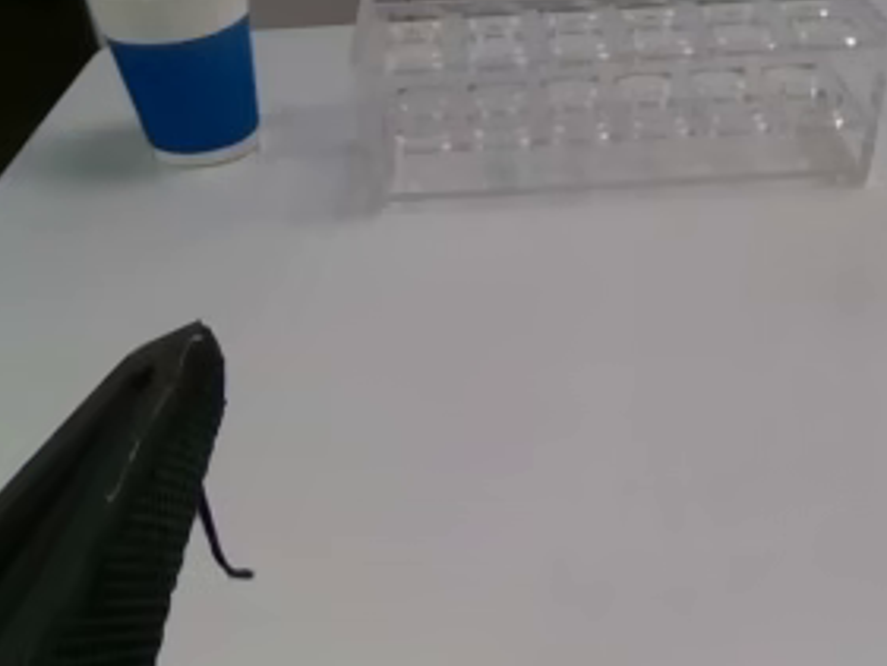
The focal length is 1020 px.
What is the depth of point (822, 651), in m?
0.288
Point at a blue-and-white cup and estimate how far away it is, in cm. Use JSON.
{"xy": [178, 29], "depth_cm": 47.4}
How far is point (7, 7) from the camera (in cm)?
286.5
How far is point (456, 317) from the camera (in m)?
0.414
